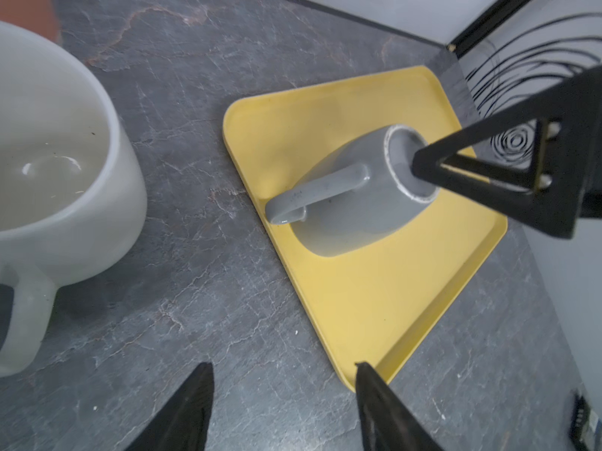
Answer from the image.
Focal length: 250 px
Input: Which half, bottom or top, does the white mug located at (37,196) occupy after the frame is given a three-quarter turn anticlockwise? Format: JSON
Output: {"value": "top"}
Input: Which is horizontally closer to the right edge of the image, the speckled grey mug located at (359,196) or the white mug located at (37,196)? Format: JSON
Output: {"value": "the speckled grey mug"}
